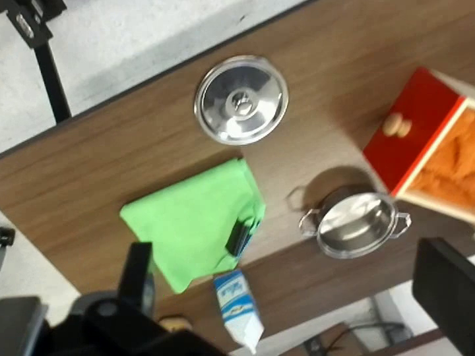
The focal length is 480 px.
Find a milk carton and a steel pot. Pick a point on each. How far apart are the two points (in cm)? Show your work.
Milk carton: at (241, 319), depth: about 58.7 cm
Steel pot: at (359, 219), depth: about 60.1 cm
Gap across the image: about 19.1 cm
Depth gap = 60.1 - 58.7 = 1.4 cm
Total distance = sqrt(gap across the image^2 + depth gap^2) = sqrt(19.1^2 + 1.4^2) = 19.2 cm
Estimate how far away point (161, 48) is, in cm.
107.0
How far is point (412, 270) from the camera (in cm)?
67.7
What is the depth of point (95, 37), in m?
1.041
